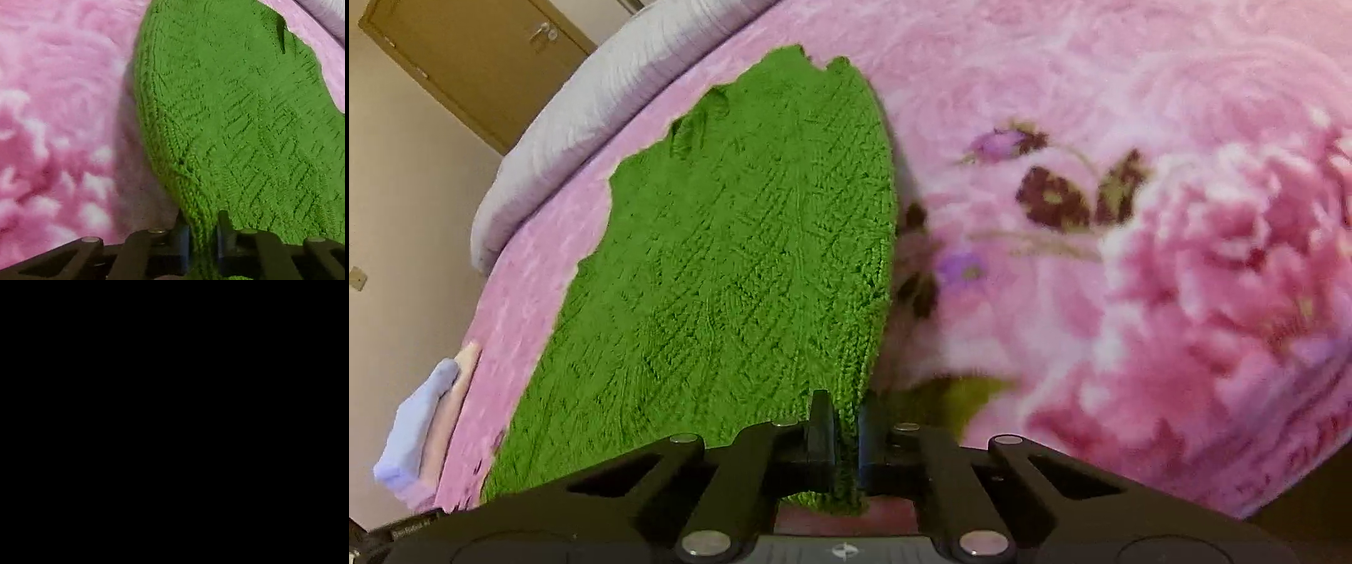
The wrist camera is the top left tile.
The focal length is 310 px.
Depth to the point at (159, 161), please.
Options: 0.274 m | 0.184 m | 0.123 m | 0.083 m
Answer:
0.184 m
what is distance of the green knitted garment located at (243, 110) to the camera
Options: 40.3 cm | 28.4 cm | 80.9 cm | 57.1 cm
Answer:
28.4 cm
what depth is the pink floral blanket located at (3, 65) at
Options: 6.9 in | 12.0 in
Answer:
6.9 in
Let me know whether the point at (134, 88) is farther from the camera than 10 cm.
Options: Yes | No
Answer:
Yes
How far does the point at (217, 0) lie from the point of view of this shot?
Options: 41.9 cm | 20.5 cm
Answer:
41.9 cm
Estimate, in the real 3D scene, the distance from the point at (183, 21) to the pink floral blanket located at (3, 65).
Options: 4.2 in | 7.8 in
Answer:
7.8 in
